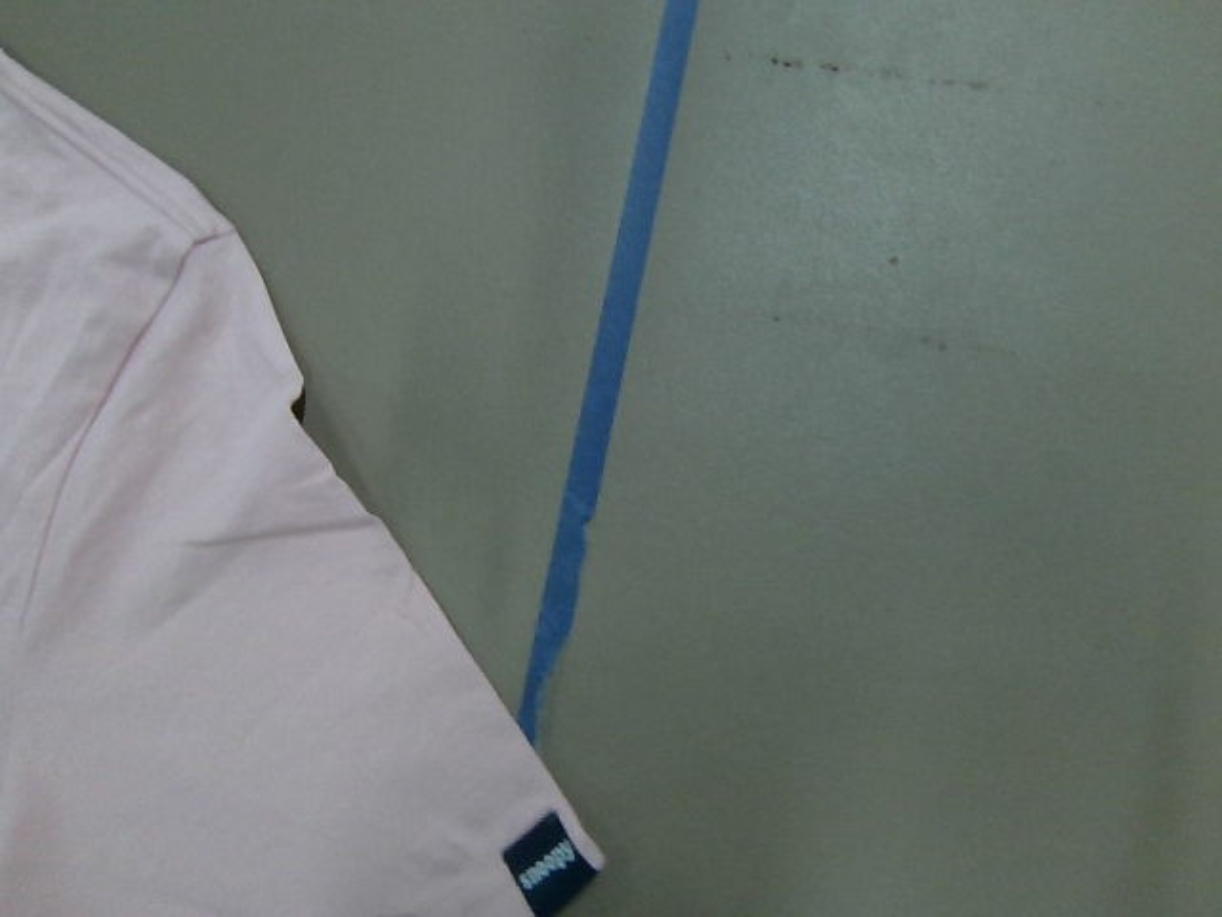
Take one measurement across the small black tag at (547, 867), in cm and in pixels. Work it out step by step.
Physical size: about 1.8 cm
Edge pixels: (520, 886), (575, 848)
Apparent size = sqrt((575 - 520)^2 + (886 - 848)^2) = 67 px
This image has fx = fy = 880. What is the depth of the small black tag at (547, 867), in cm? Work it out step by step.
Depth = focal length * physical size / apparent size = 880 * 1.8 / 67 = 23.6 cm
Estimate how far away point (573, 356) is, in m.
0.26
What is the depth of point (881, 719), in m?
0.24
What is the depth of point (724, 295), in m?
0.26
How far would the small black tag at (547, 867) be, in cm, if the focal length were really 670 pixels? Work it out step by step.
Depth = focal length * physical size / apparent size = 670 * 1.8 / 67 = 18.0 cm
